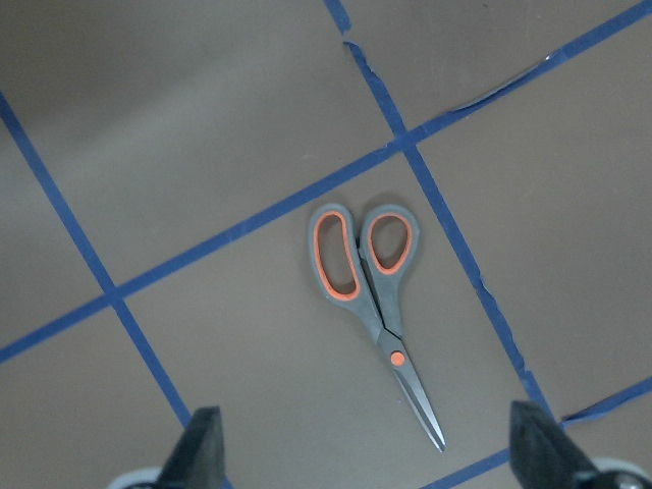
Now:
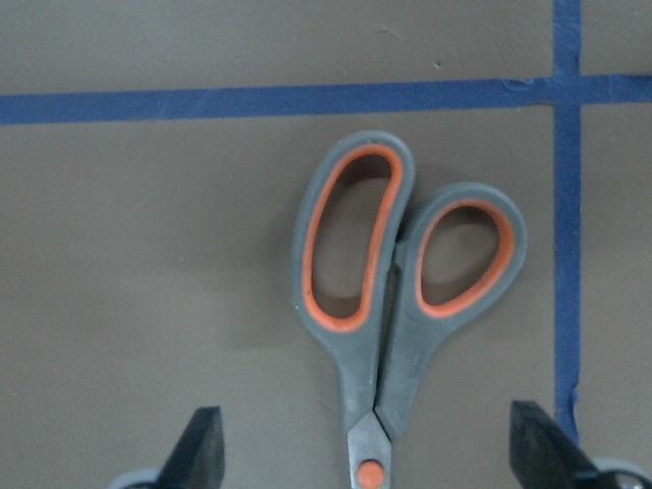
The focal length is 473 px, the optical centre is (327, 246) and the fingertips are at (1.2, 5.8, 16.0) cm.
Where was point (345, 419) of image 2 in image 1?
[373, 337]
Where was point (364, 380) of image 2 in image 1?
[372, 316]
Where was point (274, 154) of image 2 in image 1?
[286, 235]
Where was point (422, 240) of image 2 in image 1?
[368, 243]
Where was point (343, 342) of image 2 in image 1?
[355, 303]
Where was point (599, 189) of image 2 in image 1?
[444, 178]
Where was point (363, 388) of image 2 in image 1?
[374, 320]
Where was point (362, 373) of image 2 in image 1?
[370, 313]
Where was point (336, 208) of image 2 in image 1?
[324, 245]
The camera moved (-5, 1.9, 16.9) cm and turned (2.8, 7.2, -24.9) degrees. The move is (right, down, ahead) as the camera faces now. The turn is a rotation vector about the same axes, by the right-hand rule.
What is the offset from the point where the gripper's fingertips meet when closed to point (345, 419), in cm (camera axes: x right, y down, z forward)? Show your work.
Match in image 1: (373, 337)
Lens distortion: small
Corrected for the turn = (373, 337) rotated by (-2.8, -7.2, 24.9) degrees = (267, 359)
Shift in x = 267 − 345 = -78 px
Pixels from centre = 267 − 327 = -60 px
Depth = (focal length × move right − pixels from centre × move ahead) ÷ shift = (473 × (-5) − (-60) × 16.9) ÷ (-78) = (-2365 − (-1014)) ÷ (-78) = -1351 ÷ (-78) = 17.3 cm
Right of the camera = (x − centre x) × depth ÷ focal length = (345 − 327) × 17.3 ÷ 473 = 0.7 cm
Down from the camera = (y − centre y) × depth ÷ focal length = (419 − 246) × 17.3 ÷ 473 = 6.3 cm
From the fingertips = (right, down, depth) − fingertips = (0.7, 6.3, 17.3) − (1.2, 5.8, 16.0) = (-0.5, 0.5, 1.3) cm
Between the fingers? maybe
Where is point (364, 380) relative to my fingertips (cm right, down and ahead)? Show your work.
Match in image 1: (372, 316)
Lens distortion: small
Corrected for the turn = (372, 316) rotated by (-2.8, -7.2, 24.9) degrees = (275, 339)
Shift in x = 275 − 364 = -89 px
Pixels from centre = 275 − 327 = -52 px
Depth = (focal length × move right − pixels from centre × move ahead) ÷ shift = (473 × (-5) − (-52) × 16.9) ÷ (-89) = (-2365 − (-878.8)) ÷ (-89) = -1486.2 ÷ (-89) = 16.7 cm
Right of the camera = (x − centre x) × depth ÷ focal length = (364 − 327) × 16.7 ÷ 473 = 1.3 cm
Down from the camera = (y − centre y) × depth ÷ focal length = (380 − 246) × 16.7 ÷ 473 = 4.7 cm
From the fingertips = (right, down, depth) − fingertips = (1.3, 4.7, 16.7) − (1.2, 5.8, 16.0) = (0.1, -1.1, 0.7) cm
Between the fingers? maybe
